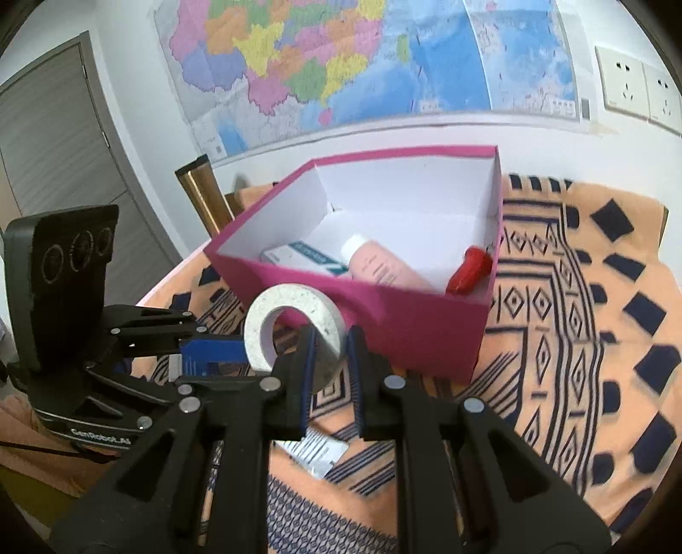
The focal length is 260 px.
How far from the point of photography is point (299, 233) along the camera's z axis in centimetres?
41.5

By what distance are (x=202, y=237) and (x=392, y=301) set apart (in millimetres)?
1209

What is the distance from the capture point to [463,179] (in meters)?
0.296

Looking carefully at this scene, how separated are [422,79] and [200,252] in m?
0.559

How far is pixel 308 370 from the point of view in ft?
0.285

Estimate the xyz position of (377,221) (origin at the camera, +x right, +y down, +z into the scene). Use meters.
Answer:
(0.071, -0.072, 0.396)

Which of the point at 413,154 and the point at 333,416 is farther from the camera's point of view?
the point at 413,154

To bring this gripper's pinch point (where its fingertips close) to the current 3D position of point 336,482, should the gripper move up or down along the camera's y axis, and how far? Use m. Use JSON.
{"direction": "down", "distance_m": 0.123}

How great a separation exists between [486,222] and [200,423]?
14.31 inches

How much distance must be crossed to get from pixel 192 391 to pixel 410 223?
1.122 feet

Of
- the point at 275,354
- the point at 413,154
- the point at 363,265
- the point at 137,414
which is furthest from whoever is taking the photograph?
the point at 413,154

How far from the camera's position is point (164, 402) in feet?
0.274

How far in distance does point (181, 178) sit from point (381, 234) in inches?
16.78

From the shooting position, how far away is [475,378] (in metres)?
0.178

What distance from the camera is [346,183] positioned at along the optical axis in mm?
410

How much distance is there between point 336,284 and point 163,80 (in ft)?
3.025

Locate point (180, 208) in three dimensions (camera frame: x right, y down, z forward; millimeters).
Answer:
(-717, -287, 1088)

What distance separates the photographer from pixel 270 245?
37.2 cm

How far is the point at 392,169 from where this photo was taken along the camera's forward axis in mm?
348

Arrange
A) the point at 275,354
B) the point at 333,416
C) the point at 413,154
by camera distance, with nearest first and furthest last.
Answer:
1. the point at 275,354
2. the point at 333,416
3. the point at 413,154

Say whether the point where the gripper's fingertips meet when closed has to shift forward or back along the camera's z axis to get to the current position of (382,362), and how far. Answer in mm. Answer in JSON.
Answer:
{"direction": "back", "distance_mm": 37}

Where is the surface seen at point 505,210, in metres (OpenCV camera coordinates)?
(0.238, -0.078, 0.294)

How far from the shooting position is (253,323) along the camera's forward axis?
0.455ft

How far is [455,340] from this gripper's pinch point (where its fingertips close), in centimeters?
7.8

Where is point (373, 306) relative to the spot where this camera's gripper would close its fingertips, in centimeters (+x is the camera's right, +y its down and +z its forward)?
(2.6, -1.2, 3.8)

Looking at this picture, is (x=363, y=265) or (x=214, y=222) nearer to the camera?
(x=363, y=265)

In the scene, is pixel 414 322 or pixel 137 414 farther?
pixel 414 322
